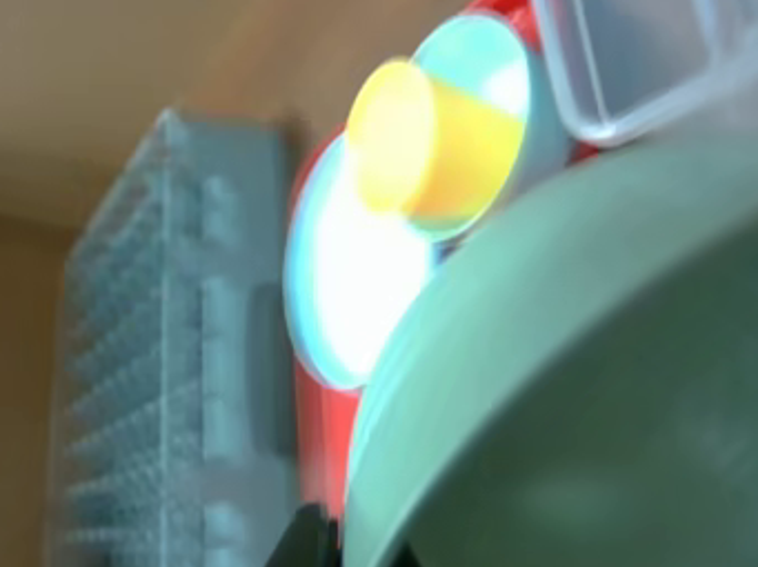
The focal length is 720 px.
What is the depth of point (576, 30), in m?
0.253
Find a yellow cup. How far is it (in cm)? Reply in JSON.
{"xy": [434, 141], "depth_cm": 33.0}
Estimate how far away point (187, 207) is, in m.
0.632
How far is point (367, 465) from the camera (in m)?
0.084
